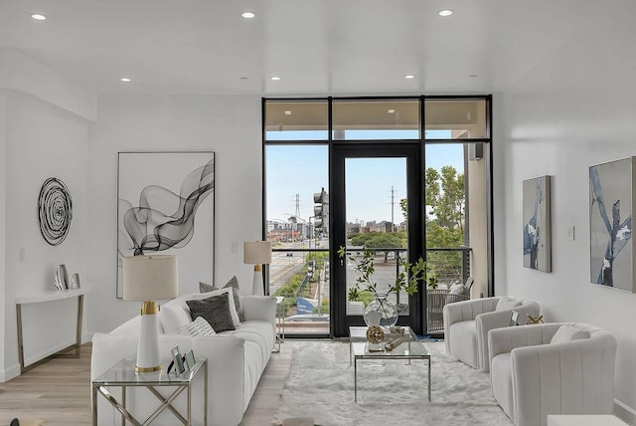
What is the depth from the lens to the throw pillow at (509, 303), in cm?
570.9
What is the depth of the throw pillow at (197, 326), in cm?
449.2
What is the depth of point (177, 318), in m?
4.422
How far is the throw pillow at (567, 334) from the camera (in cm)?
416.0
